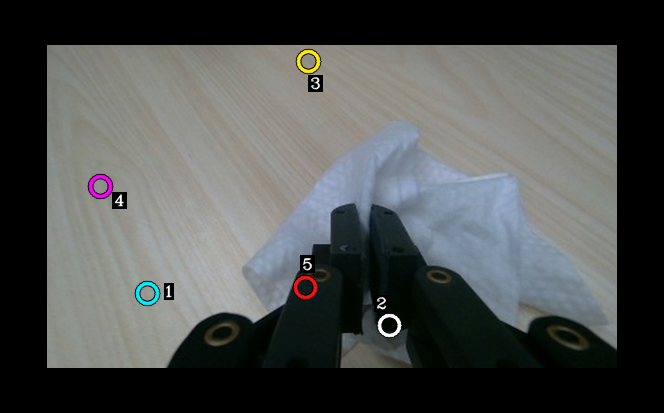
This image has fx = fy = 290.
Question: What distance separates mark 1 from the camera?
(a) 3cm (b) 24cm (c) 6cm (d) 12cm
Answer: (d)

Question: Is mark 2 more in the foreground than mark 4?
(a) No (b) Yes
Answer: (b)

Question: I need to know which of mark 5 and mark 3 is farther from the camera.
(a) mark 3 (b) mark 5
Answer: (a)

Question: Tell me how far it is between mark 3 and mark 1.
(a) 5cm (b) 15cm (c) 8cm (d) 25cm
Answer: (b)

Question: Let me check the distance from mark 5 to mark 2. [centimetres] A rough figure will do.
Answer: 3cm

